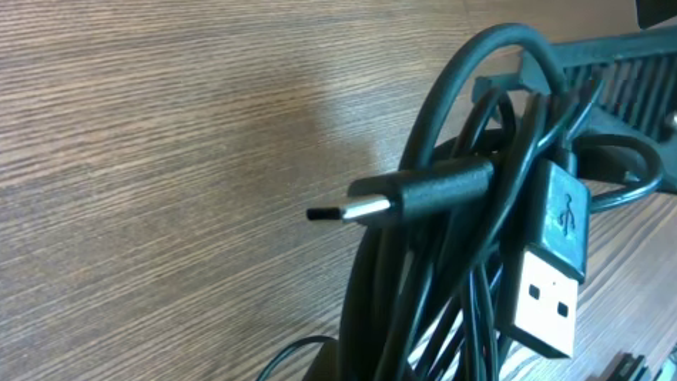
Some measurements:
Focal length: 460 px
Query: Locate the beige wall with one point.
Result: Not in this picture
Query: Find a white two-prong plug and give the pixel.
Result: Not in view
Query: Let me know the depth of the surface at (245, 366). (Unit: mm)
Result: 257 millimeters
Query: Estimate depth: the surface at (623, 274). (Unit: mm)
Result: 502 millimeters
